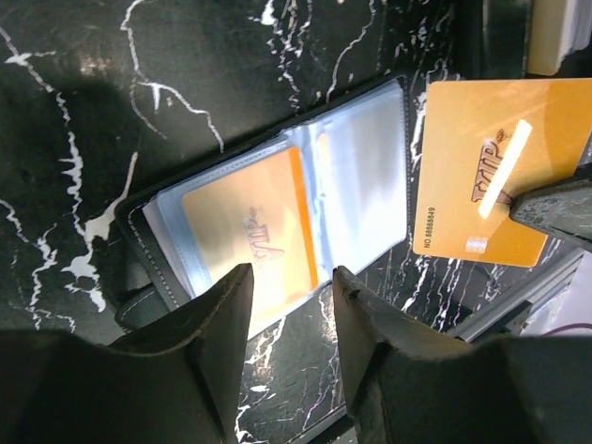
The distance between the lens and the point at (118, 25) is 11 centimetres.
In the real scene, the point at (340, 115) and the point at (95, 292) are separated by 13 centimetres, point to point.
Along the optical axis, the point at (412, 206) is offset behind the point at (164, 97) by 12 centimetres.
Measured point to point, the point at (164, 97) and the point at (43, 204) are 5 centimetres apart.
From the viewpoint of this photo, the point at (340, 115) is 17 centimetres away.
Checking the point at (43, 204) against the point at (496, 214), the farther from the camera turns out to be the point at (496, 214).
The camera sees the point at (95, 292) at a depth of 14 centimetres.
